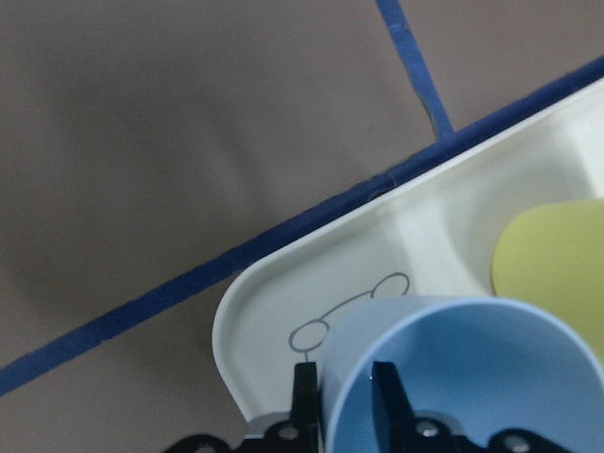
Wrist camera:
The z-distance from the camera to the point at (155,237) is 7.6 inches.
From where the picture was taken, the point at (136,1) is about 7.2 inches away.
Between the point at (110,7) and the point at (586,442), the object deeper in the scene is the point at (110,7).
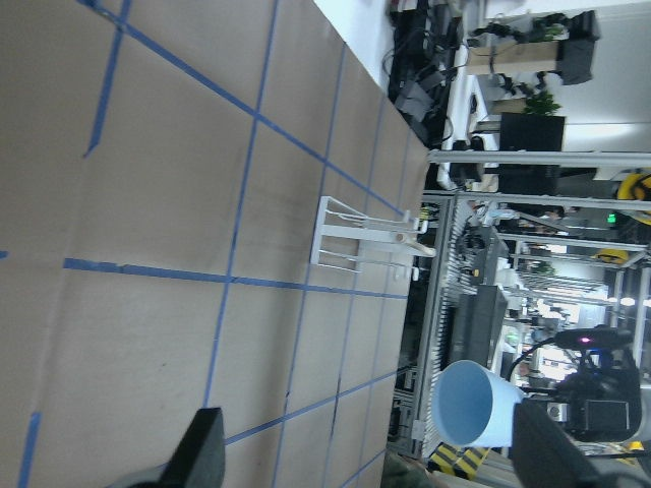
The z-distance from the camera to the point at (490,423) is 18.2 inches.
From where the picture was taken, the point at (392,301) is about 53.4 inches away.
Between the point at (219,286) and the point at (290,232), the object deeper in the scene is the point at (290,232).
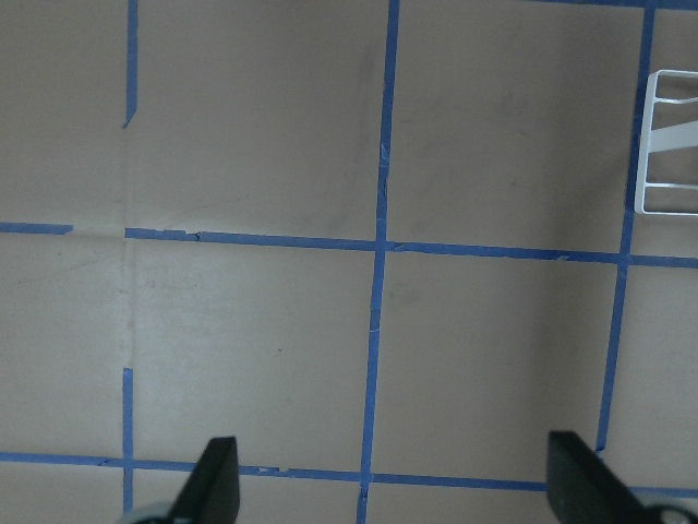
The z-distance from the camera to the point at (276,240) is 19.4 inches.
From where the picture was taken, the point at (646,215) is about 19.1 inches away.
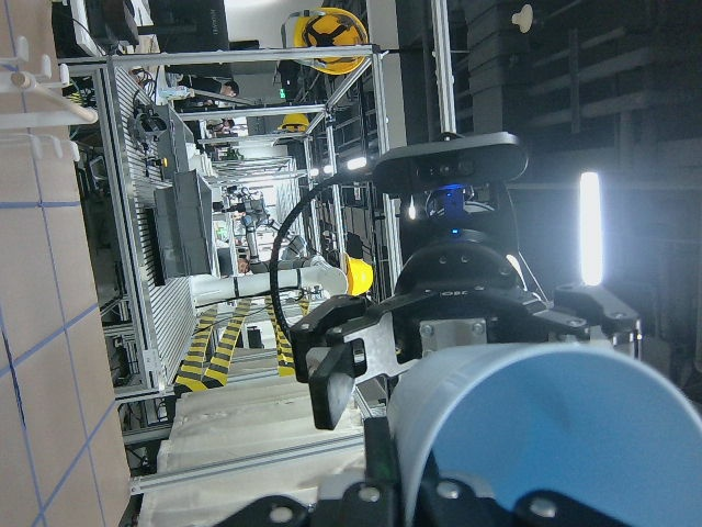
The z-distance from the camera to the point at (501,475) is 7.6 inches.
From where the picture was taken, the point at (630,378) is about 6.4 inches away.
